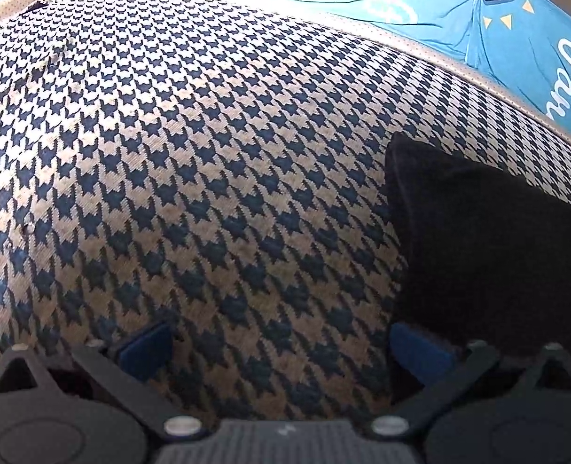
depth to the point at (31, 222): 16.6 centimeters.
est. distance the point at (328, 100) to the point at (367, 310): 19.3 centimeters.
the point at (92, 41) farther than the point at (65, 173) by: 11.3 centimeters.
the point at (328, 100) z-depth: 28.8 centimeters.
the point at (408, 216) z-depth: 20.9 centimeters.
